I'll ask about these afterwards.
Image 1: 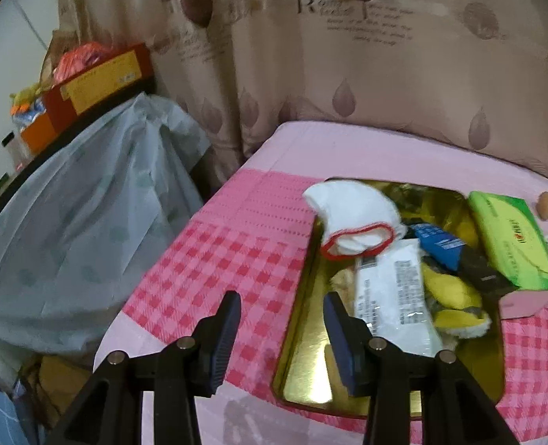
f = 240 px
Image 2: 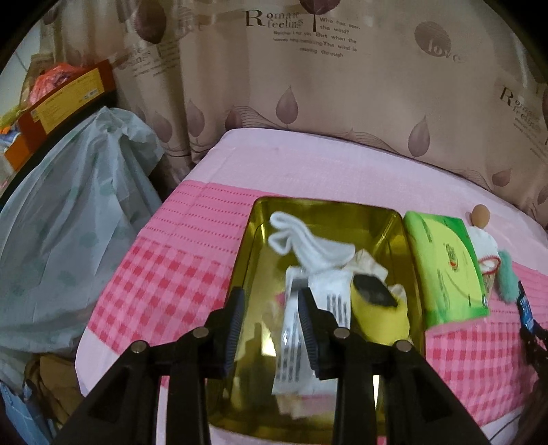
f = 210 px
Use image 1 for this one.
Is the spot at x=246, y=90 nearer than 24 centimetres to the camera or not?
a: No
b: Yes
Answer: a
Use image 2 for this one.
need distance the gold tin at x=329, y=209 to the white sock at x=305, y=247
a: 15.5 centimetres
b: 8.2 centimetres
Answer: b
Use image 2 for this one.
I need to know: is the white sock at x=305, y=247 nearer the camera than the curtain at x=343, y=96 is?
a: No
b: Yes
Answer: b
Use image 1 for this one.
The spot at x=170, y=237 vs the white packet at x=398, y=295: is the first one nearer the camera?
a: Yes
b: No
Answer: b
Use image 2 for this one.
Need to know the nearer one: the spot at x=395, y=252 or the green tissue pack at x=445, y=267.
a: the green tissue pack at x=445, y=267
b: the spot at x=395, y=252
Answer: a
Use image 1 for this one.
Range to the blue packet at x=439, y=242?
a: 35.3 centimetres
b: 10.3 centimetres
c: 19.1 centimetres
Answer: c
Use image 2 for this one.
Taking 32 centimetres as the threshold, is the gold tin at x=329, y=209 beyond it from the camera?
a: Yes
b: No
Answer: b
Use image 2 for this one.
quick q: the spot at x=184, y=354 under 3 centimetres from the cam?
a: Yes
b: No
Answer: b
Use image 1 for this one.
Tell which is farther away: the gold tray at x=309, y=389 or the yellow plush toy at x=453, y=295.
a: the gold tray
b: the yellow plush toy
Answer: a
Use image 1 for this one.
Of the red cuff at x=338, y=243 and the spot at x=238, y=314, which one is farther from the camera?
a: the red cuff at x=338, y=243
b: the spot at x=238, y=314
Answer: a
